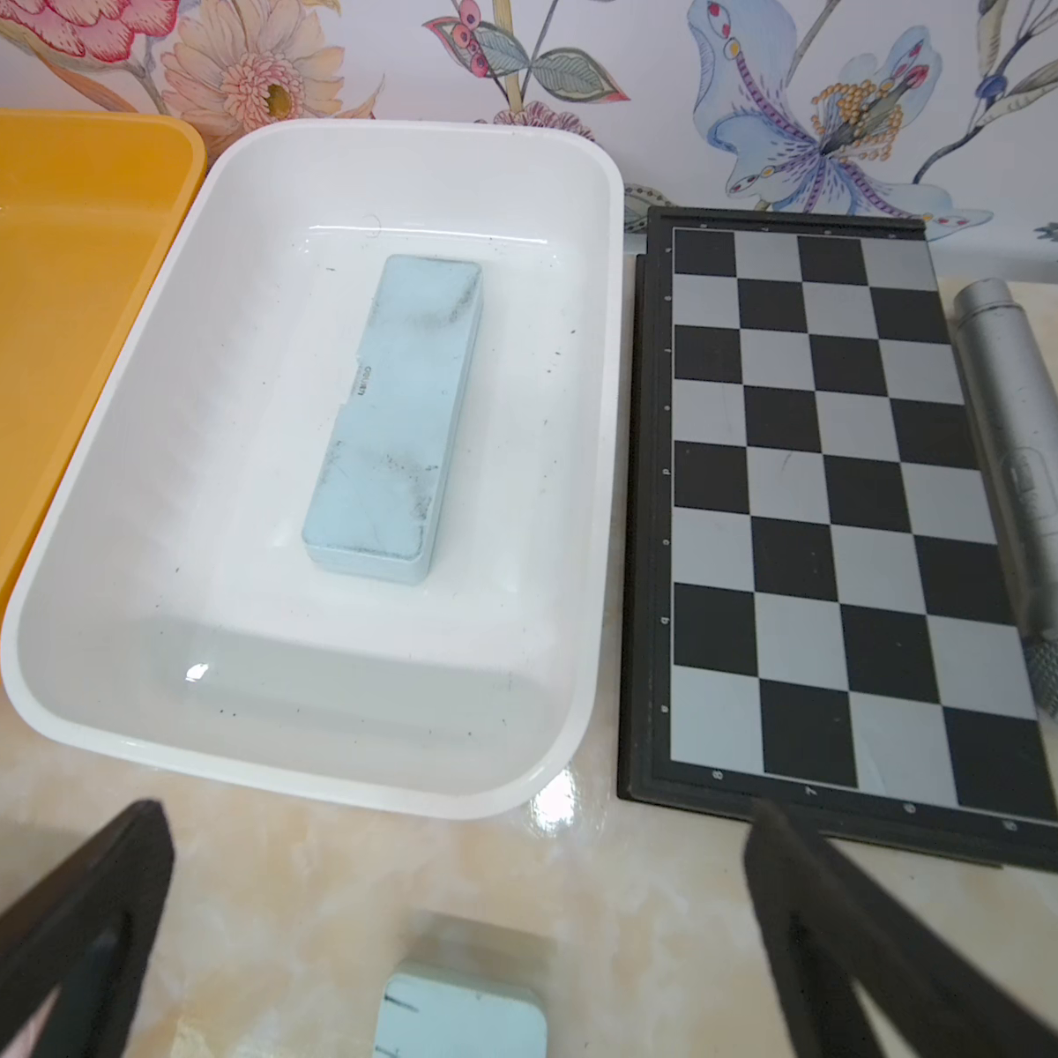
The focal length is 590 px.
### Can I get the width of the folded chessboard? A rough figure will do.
roughly 164 mm

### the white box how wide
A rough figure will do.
roughly 253 mm

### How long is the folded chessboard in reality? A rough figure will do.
roughly 320 mm

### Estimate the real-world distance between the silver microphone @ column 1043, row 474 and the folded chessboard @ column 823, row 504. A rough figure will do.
roughly 108 mm

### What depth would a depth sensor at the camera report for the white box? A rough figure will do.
roughly 320 mm

